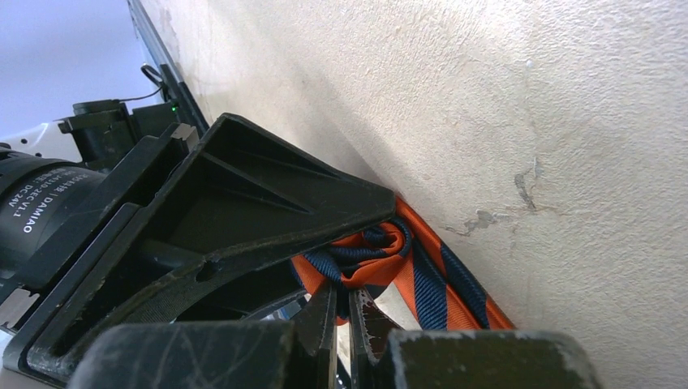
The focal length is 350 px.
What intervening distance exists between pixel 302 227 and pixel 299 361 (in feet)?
0.308

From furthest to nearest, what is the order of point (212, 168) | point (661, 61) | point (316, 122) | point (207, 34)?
point (207, 34)
point (316, 122)
point (212, 168)
point (661, 61)

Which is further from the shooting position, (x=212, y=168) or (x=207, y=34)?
(x=207, y=34)

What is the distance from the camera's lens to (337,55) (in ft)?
0.535

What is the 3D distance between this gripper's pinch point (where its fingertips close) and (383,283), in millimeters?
17

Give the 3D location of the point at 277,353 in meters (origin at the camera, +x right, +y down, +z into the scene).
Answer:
(-0.008, 0.017, 0.039)

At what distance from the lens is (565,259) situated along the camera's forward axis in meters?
0.101

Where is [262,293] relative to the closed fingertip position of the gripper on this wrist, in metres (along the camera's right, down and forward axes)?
(-0.038, 0.007, 0.015)

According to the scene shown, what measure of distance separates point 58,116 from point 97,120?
0.398 meters

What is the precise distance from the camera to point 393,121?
5.72 inches

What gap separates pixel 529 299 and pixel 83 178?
0.567ft

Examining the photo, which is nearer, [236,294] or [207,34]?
[236,294]

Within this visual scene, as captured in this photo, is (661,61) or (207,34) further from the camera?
(207,34)

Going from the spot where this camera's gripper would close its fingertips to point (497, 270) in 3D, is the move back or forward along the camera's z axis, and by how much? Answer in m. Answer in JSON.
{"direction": "back", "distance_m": 0.022}

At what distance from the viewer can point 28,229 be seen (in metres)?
0.121

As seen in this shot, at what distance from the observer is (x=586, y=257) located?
0.096 metres

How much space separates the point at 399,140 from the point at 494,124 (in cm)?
4.5

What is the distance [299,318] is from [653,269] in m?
0.088

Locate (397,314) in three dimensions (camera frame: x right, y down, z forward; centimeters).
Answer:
(2.6, 6.4, 19.6)

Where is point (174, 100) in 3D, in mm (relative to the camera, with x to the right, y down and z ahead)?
(-251, -140, 500)

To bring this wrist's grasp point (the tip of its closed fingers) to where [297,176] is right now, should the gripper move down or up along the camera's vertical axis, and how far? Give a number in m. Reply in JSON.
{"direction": "up", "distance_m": 0.046}

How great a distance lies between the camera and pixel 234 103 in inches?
12.75

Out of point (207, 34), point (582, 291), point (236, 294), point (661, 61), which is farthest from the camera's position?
point (207, 34)

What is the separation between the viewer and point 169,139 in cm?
13.9

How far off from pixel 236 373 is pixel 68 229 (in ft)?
0.370

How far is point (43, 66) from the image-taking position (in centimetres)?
62.8

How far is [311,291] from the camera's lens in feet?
0.475
